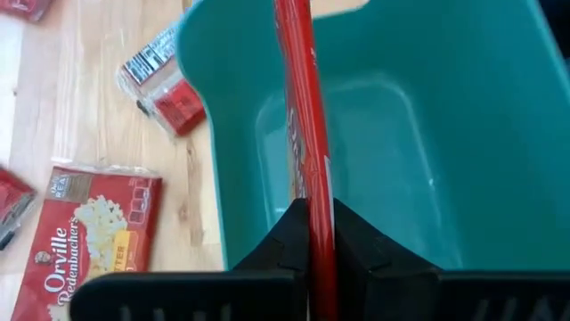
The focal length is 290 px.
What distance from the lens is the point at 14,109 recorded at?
0.301 metres

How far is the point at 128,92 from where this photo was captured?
0.967ft

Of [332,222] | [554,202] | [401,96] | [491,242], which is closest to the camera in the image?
[332,222]

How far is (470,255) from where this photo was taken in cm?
21.2

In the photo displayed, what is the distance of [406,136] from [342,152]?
58mm

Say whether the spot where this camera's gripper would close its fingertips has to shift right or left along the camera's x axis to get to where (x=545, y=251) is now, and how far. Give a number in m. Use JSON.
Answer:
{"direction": "right", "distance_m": 0.126}

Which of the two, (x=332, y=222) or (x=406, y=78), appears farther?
(x=406, y=78)

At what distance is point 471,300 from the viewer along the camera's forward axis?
3.6 centimetres

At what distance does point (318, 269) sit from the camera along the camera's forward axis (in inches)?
3.03

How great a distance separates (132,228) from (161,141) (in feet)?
0.279

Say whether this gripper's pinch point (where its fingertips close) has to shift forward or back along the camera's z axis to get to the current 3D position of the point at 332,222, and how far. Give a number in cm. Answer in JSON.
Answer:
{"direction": "back", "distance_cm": 2.9}

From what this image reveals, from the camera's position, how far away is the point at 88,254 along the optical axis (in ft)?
0.823

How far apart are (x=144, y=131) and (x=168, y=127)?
34 mm

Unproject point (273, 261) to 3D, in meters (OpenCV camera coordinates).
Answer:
(-0.003, 0.021, 0.061)

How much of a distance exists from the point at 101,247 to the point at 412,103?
30.3 centimetres

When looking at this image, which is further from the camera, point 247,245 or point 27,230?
point 27,230

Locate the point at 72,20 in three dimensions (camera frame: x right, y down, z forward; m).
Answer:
(-0.240, -0.159, 0.318)

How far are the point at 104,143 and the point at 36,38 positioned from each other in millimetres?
155

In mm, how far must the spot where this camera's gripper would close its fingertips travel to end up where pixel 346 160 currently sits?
151

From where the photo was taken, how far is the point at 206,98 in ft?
0.631

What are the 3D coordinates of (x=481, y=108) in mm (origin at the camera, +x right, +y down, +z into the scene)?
(122, -35, 180)

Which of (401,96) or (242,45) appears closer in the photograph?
(242,45)

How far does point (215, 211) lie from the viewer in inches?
10.35

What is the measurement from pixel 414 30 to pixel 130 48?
0.915 feet

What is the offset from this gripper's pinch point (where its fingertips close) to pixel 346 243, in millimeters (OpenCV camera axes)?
(5, 1, -38)

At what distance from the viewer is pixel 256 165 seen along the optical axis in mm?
257

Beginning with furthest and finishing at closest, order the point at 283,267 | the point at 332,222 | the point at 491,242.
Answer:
the point at 491,242, the point at 332,222, the point at 283,267
